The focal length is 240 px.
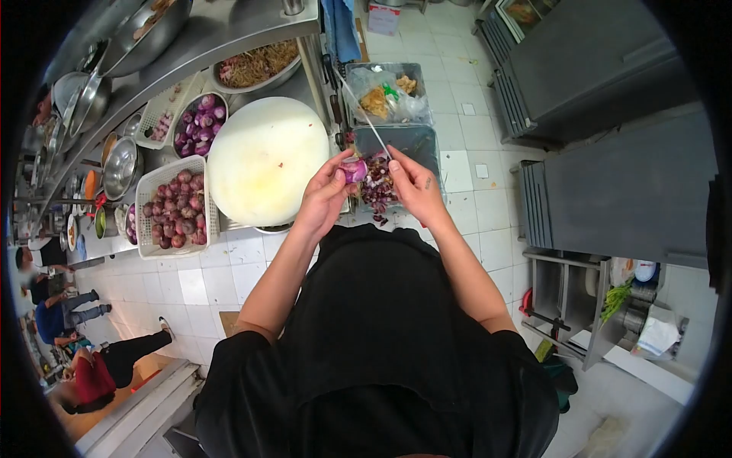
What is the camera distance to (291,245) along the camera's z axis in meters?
0.395

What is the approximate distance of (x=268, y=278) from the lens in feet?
1.317

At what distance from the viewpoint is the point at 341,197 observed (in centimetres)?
44.0

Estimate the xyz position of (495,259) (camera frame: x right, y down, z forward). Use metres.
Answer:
(0.909, 0.176, 1.494)

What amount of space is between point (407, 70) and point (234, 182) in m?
0.875

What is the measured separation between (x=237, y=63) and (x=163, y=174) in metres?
0.435

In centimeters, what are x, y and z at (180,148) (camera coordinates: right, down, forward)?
(-62.5, -29.0, 56.0)

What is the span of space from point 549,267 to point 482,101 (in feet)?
4.543

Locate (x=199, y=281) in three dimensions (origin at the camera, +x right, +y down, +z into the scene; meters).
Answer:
(-1.252, 0.345, 1.403)

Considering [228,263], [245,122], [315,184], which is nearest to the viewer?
[315,184]

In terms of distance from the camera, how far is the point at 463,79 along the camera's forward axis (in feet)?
4.607

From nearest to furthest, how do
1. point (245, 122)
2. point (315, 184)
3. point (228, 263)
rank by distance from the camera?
1. point (315, 184)
2. point (245, 122)
3. point (228, 263)

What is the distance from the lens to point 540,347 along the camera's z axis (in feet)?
5.041

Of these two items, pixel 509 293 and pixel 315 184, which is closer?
pixel 315 184

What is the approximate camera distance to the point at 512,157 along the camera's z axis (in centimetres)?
144.6

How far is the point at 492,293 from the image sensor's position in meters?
0.388

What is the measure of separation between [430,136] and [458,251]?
0.672 m

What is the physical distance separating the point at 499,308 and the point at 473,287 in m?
0.076

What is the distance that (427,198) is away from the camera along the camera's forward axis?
375 millimetres

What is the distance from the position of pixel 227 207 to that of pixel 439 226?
0.527 meters

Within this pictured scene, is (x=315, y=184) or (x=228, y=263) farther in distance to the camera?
(x=228, y=263)

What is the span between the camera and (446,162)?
1444mm
